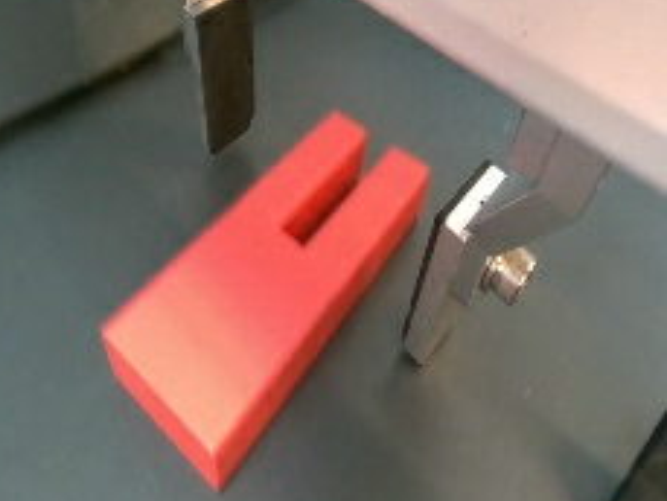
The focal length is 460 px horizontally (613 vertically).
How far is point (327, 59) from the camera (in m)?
0.214
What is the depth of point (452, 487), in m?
0.112
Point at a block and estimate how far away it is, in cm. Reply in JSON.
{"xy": [214, 345], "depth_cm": 11.2}
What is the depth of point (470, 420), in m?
0.122
